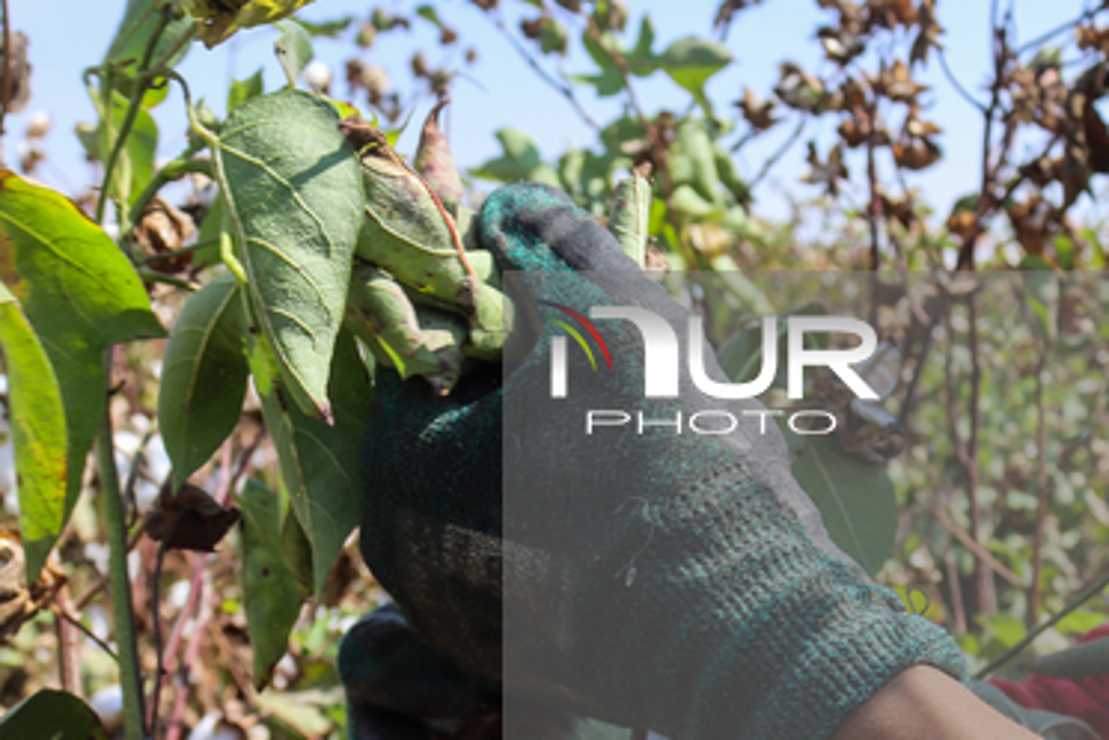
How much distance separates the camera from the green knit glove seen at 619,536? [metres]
Estimated at 0.487 metres.
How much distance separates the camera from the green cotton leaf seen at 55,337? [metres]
Estimated at 0.480 metres.
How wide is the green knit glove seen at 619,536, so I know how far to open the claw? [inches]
I'd say 3.8 inches.
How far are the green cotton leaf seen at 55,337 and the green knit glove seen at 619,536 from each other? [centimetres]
15.9 centimetres
